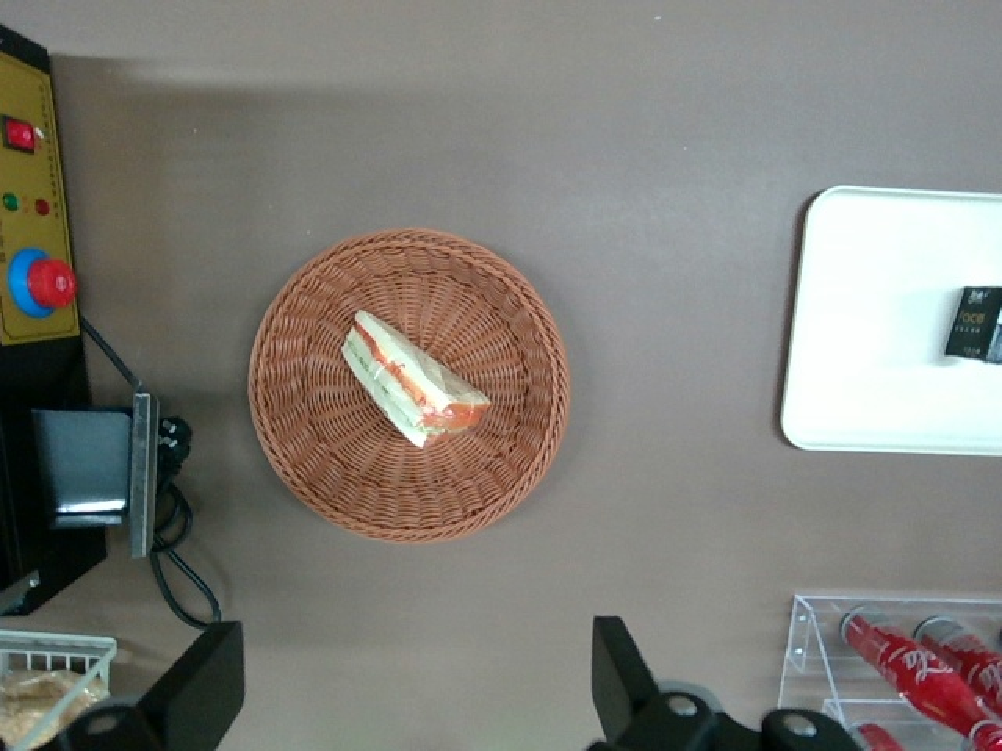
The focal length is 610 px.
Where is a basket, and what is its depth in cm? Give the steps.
Position in the image: (298, 454)
Endpoints: (254, 421), (564, 352)
Size in the image = √((564 - 254)² + (421 - 352)²) = 318 px
Real size ≈ 29.5 cm
Distance = focal length · real size / size in the image = 610 · 29.5 / 318 = 56.6 cm
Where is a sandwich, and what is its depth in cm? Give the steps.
Position in the image: (410, 379)
Endpoints: (383, 412), (427, 353)
Size in the image = √((427 - 383)² + (412 - 353)²) = 74 px
Real size ≈ 6.8 cm
Distance = focal length · real size / size in the image = 610 · 6.8 / 74 = 56.1 cm
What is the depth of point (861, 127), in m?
0.59
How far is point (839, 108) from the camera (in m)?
0.58
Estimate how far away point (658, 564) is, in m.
0.65
